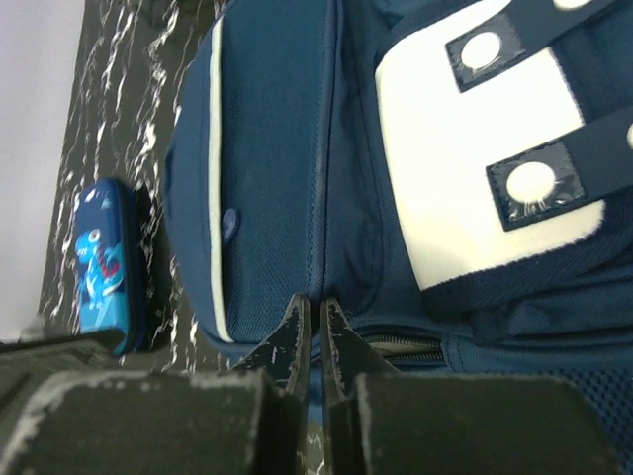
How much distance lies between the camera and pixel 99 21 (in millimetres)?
589

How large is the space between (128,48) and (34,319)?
1.516 feet

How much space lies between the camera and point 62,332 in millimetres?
582

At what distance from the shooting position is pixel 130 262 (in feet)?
1.500

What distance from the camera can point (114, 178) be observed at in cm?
48.2

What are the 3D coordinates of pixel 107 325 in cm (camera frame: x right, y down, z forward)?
(-24.5, 9.6, 44.2)

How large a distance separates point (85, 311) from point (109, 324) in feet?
0.190

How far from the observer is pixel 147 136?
1.629 feet

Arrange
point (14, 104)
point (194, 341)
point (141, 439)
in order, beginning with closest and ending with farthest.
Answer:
point (141, 439) → point (194, 341) → point (14, 104)

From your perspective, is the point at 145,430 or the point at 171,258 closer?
the point at 145,430

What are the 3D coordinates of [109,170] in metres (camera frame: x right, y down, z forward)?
(-0.298, -0.100, 0.542)

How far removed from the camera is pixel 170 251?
0.453 m

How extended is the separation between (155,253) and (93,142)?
0.774 ft

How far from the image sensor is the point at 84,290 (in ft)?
1.549

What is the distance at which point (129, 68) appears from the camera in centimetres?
53.4

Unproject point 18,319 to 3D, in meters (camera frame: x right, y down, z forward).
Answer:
(-0.501, 0.128, 0.635)

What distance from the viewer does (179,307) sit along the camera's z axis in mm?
439

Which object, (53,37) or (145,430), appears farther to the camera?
(53,37)

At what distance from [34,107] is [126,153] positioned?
0.229 meters

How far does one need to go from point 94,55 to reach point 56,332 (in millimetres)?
431

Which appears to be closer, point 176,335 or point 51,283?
point 176,335

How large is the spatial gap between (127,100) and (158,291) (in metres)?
0.273

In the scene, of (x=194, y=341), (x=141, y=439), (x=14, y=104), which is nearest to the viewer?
(x=141, y=439)
